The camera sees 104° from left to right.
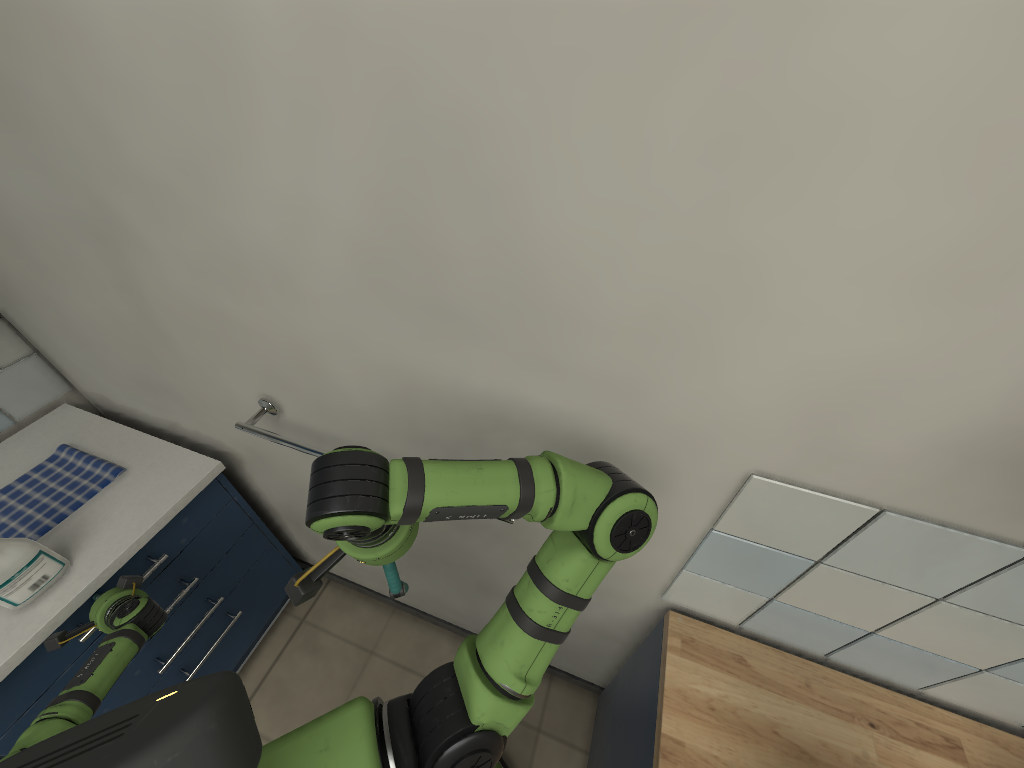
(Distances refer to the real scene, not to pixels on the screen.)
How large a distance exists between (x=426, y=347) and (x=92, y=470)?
1.11 meters

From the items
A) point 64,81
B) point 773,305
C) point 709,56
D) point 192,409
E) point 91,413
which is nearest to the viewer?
point 709,56

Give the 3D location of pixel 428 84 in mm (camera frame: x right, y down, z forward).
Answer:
(-75, -270, 364)

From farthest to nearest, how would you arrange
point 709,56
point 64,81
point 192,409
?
point 192,409, point 64,81, point 709,56

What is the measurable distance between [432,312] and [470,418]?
0.658ft

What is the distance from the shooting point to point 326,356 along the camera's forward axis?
27.24 inches

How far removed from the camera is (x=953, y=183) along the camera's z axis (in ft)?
0.95

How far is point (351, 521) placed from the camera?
12.46 inches

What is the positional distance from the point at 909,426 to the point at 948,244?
199 mm

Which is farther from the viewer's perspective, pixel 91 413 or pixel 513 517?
pixel 91 413

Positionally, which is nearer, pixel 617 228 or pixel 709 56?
pixel 709 56

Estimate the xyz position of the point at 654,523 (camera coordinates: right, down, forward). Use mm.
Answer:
(155, 152, 440)

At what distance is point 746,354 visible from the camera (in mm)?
428

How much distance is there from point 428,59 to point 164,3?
0.29 m

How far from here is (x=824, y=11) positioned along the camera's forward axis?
0.847ft

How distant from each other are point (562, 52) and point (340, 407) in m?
0.67

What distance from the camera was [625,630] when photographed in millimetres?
1020

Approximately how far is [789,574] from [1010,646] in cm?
28.3

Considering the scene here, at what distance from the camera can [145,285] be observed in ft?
2.43

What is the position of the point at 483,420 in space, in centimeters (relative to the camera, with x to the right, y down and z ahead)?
(-4.6, 5.9, 65.8)

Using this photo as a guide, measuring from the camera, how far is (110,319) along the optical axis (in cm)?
87.9

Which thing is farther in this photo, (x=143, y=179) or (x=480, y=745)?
(x=143, y=179)

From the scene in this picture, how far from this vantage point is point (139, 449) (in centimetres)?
111.4
